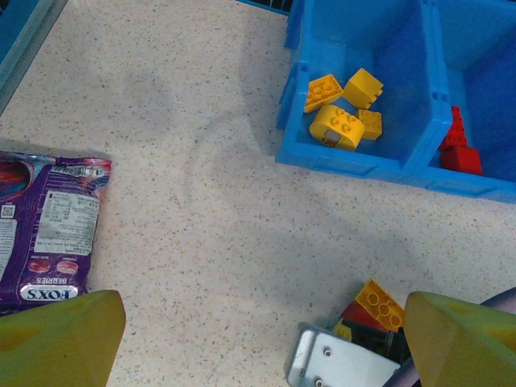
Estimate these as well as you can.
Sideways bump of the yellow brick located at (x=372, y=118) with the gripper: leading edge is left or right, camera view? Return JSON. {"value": "right"}
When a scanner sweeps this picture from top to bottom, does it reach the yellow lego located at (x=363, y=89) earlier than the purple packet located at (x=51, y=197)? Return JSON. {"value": "yes"}
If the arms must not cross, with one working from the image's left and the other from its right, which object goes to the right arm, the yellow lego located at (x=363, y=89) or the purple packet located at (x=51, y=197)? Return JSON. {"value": "the yellow lego"}
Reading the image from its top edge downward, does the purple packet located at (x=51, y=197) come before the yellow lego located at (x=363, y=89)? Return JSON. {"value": "no"}
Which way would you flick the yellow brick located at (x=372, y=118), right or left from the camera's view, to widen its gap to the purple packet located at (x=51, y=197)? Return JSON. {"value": "right"}
